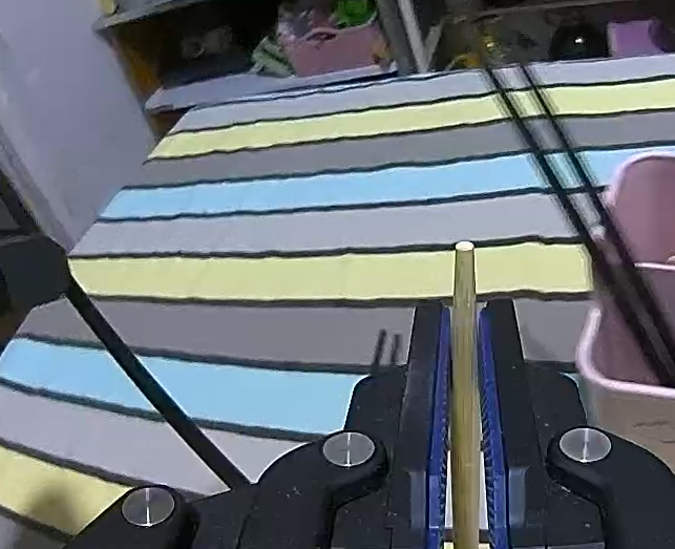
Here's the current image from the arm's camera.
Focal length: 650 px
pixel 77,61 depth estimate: 138 centimeters
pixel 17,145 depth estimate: 131 centimeters
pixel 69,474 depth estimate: 40 centimeters
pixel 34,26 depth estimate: 125 centimeters
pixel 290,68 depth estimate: 139 centimeters
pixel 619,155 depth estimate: 45 centimeters
